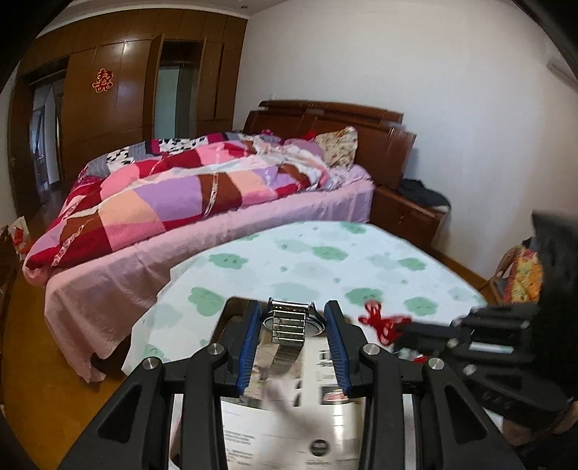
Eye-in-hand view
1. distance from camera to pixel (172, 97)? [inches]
105.5 in
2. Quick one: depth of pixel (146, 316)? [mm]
256 mm
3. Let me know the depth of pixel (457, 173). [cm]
126.7 cm
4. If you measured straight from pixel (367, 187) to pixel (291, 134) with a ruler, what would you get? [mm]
1049 mm
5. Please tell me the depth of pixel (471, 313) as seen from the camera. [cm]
12.9 cm
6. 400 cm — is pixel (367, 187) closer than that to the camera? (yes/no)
yes
